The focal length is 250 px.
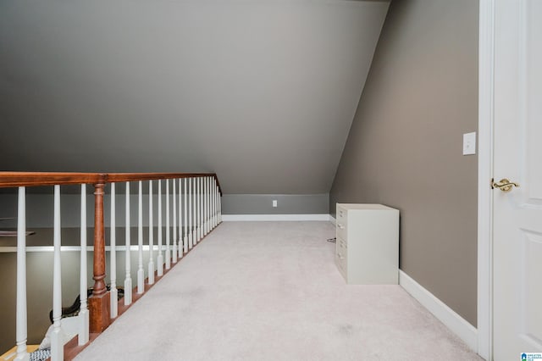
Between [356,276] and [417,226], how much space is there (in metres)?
0.57

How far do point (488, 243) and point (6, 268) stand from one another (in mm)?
6336

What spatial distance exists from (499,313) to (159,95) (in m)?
3.50

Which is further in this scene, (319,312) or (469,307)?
(319,312)

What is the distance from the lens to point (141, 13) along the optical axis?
2465mm

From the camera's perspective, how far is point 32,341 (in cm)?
391

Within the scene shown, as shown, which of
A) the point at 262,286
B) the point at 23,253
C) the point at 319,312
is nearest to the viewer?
the point at 23,253

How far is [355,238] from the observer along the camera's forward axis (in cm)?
190

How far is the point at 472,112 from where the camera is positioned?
122 cm

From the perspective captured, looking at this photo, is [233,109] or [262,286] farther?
[233,109]

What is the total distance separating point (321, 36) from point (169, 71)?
5.61 feet

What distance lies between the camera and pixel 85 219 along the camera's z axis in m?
1.25

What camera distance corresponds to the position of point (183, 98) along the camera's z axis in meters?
3.15

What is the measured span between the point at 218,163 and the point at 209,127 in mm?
726

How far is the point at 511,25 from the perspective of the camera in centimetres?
105

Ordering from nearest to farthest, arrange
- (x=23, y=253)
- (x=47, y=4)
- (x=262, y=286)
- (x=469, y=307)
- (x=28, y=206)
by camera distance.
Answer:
(x=23, y=253), (x=469, y=307), (x=262, y=286), (x=47, y=4), (x=28, y=206)

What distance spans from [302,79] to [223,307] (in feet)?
8.13

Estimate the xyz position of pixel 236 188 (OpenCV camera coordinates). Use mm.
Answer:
(-628, 147, 4656)

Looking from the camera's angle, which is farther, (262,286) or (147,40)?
(147,40)

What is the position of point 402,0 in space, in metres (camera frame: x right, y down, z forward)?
(1.05, -1.43, 2.02)

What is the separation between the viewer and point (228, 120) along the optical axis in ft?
11.1

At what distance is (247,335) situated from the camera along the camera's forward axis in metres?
1.29

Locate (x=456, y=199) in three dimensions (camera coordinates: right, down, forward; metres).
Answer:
(0.97, 0.10, 1.33)
